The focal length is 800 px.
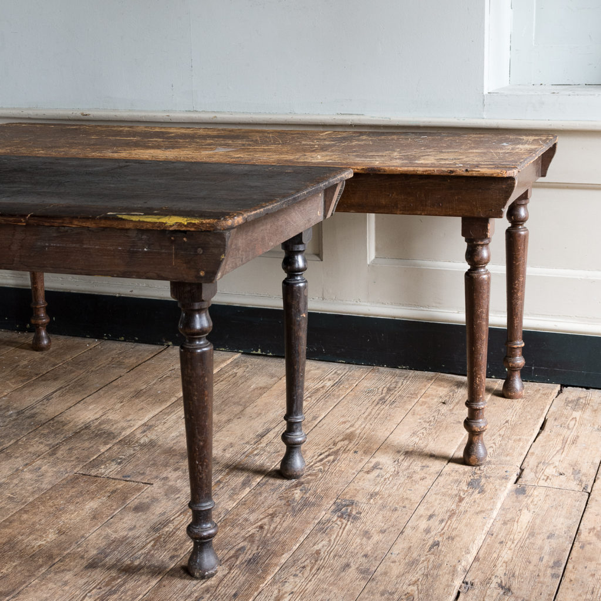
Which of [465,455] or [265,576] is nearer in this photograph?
[265,576]

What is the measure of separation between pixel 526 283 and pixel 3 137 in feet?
6.00

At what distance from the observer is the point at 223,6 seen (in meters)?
2.87

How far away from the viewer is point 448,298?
2.88 meters

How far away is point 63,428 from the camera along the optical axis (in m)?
2.50

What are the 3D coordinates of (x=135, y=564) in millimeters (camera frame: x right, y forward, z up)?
(-365, 1774, -582)

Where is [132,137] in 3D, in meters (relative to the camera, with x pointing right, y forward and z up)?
(-0.55, 2.65, 0.54)

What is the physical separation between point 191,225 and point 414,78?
1.58 metres

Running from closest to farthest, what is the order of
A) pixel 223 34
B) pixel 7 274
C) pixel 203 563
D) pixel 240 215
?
1. pixel 240 215
2. pixel 203 563
3. pixel 223 34
4. pixel 7 274

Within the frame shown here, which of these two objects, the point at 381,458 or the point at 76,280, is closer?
the point at 381,458

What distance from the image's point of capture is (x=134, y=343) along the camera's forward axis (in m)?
3.29

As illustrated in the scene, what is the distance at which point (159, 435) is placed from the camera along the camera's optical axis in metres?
2.43

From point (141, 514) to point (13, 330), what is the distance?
1.75 m

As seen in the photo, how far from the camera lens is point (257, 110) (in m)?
2.93

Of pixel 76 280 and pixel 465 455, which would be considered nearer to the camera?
pixel 465 455

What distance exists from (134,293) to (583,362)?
174cm

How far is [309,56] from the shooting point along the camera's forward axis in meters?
2.81

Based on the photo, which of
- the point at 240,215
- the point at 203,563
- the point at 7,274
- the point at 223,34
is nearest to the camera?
the point at 240,215

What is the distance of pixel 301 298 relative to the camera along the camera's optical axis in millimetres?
2047

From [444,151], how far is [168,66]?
127cm

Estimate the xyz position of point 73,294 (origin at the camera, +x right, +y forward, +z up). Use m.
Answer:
(-0.95, 3.36, 0.02)

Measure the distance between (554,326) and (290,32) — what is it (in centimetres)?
137

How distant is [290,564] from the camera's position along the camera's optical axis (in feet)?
5.80
